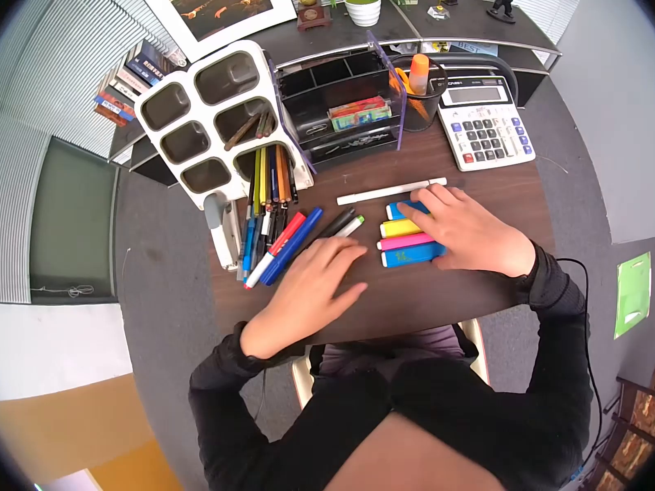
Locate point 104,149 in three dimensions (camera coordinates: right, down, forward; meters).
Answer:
(-1.880, -0.782, 1.356)

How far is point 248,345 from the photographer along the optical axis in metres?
0.27

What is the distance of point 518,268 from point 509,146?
0.22 meters

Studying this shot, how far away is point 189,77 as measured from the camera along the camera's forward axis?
0.23 meters

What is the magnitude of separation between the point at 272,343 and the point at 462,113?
429 millimetres

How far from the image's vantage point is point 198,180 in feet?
1.23

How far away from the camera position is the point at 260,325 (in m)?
0.27

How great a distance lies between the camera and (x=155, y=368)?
139.3 centimetres

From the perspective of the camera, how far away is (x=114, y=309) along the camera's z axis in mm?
1478

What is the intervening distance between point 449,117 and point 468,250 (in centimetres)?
22.5

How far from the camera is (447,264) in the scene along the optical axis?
28.5 centimetres

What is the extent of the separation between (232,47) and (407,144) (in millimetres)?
288

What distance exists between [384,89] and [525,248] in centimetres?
25.6

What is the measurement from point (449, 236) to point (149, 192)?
1908 mm

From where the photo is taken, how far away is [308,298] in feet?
0.86

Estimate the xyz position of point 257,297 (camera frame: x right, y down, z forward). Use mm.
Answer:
(-113, 84, 391)

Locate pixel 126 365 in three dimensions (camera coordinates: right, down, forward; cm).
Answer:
(-168.0, 102.2, 141.6)

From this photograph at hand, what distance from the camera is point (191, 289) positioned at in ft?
4.24
